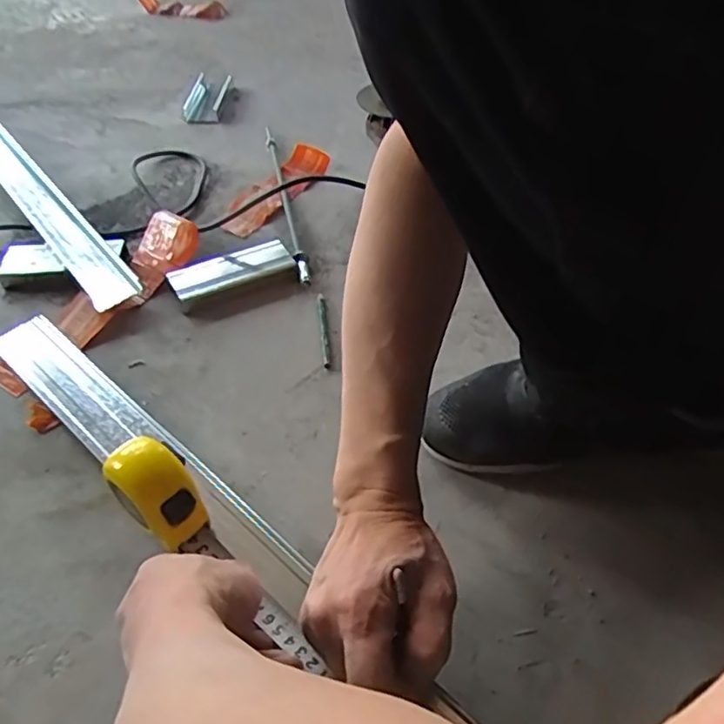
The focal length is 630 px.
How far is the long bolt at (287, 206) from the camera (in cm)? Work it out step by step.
Edge pixels: (267, 127), (307, 285)
Physical size ≈ 20.0 cm
Apparent size = sqrt((307 - 267)^2 + (285 - 127)^2) = 163 px
Depth = focal length * physical size / apparent size = 630 * 20.0 / 163 = 77.3 cm
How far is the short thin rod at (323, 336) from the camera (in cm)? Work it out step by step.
Edge pixels: (320, 293), (328, 369)
Physical size ≈ 7.5 cm
Apparent size = sqrt((328 - 320)^2 + (369 - 293)^2) = 76 px
Depth = focal length * physical size / apparent size = 630 * 7.5 / 76 = 62.2 cm
